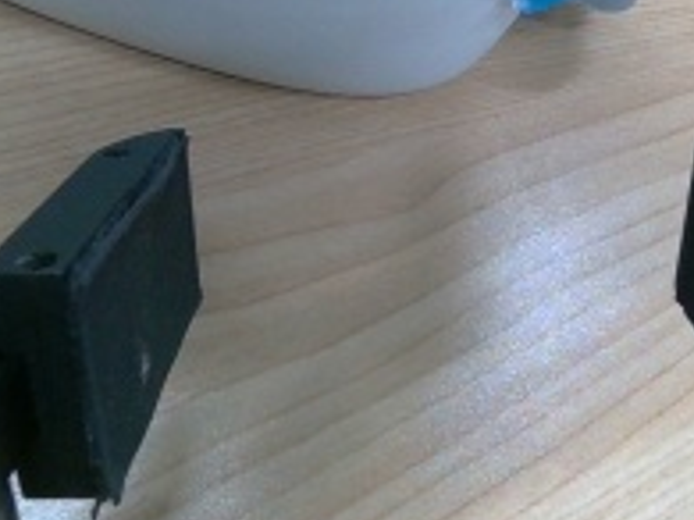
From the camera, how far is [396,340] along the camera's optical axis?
0.524 ft

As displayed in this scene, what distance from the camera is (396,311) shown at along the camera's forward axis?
0.534 ft

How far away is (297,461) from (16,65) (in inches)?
4.07

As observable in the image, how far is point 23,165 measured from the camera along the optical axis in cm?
15.8

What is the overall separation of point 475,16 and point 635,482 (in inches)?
4.07

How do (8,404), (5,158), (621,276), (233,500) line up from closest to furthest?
(8,404) → (233,500) → (5,158) → (621,276)

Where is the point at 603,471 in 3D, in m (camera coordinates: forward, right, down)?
(0.157, 0.052, 0.043)

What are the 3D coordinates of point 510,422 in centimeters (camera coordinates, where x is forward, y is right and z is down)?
(15.7, 3.3, 3.2)

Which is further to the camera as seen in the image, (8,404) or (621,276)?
(621,276)

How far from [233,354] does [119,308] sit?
68 mm

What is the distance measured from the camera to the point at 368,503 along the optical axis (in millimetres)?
143

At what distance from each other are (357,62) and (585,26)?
92 millimetres

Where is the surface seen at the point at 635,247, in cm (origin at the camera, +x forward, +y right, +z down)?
(18.8, 7.2, -0.3)

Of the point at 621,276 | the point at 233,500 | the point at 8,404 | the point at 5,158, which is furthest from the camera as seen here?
the point at 621,276

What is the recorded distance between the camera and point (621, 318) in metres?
0.176

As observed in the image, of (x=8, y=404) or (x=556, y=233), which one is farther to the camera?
(x=556, y=233)

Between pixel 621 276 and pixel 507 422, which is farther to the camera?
pixel 621 276

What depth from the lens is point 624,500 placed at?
15.5 cm

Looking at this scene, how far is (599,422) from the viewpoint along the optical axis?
16.2 centimetres

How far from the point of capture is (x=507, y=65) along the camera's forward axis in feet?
0.683

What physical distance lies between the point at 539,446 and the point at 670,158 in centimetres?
9.7

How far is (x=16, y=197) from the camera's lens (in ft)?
0.505

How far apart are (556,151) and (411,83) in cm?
4.3
